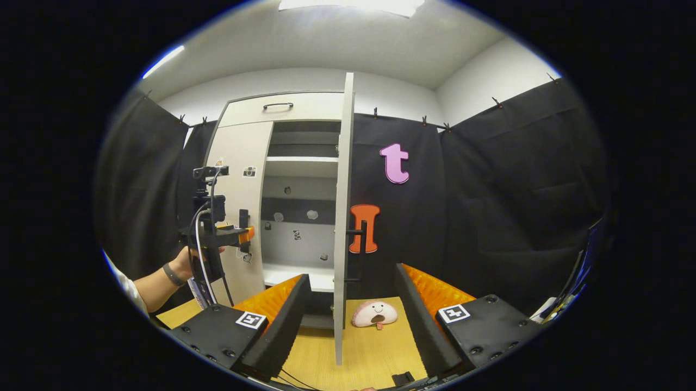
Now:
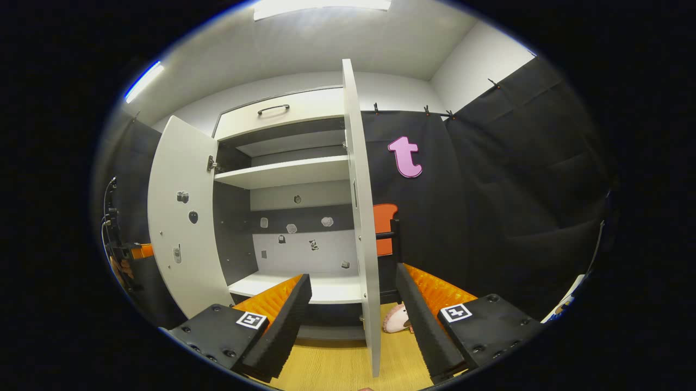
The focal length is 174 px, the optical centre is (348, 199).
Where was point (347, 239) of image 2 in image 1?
[328, 233]
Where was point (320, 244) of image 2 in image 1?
[303, 234]
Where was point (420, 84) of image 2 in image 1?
[424, 93]
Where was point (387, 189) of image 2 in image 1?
[373, 192]
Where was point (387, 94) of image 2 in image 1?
[390, 99]
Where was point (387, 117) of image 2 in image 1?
[384, 123]
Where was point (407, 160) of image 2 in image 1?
[396, 166]
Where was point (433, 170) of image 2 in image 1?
[419, 179]
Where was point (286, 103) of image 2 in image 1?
[290, 101]
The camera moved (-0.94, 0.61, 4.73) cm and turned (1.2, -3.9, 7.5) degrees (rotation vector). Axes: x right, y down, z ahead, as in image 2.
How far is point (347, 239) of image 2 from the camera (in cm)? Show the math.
Match in image 1: (328, 233)
Lens distortion: small
Without the rotation = (328, 233) rotated by (-1.2, 3.9, -7.5) degrees = (345, 238)
Parallax in x = 345 - 347 = -2 px, too small to triangulate
Estimated depth ≈ 59.7 cm
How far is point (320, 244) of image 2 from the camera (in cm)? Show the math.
Match in image 1: (303, 234)
Lens distortion: too large to triangulate
Estimated depth ≈ 59.2 cm
